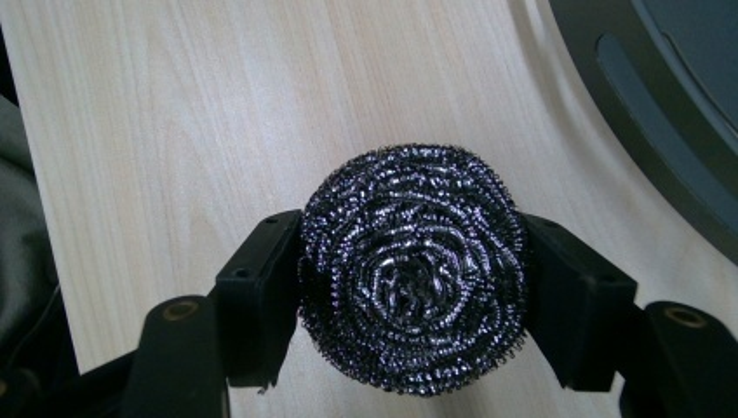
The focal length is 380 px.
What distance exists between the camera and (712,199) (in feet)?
0.413

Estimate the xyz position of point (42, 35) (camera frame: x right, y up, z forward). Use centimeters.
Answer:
(-14.5, 7.7, 16.8)

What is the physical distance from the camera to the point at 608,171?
144mm

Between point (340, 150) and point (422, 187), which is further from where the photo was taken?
point (340, 150)

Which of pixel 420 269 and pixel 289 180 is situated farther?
pixel 289 180

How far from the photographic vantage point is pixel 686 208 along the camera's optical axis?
135mm

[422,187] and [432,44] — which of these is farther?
[432,44]

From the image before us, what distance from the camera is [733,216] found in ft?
0.408

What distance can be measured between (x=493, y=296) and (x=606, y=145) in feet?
0.363

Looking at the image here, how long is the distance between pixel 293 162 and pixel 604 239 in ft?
0.413

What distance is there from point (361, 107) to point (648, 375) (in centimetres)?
12.7

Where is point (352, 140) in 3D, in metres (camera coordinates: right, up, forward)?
(-0.006, 0.028, 0.155)

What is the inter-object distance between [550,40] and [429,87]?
0.167 ft

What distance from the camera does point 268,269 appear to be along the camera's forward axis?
6.7 cm

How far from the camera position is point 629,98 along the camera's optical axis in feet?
0.429

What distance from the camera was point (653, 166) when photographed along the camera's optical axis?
0.444 feet

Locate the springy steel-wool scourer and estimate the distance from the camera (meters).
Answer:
(411, 265), 0.068 meters

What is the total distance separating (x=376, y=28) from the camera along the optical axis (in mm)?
156
